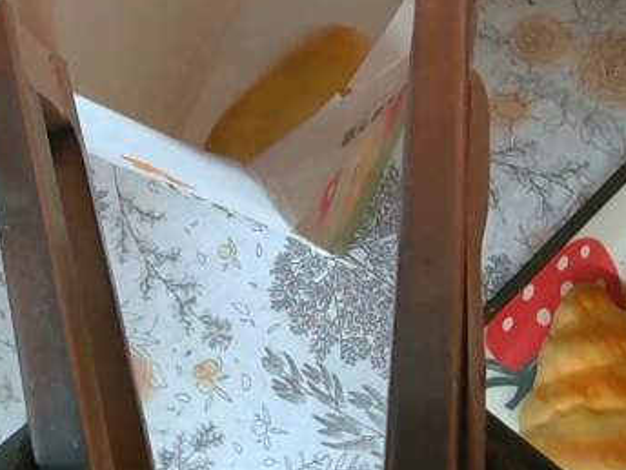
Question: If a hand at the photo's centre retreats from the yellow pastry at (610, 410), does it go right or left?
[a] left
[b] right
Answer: a

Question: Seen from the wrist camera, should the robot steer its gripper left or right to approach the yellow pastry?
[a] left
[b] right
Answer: b

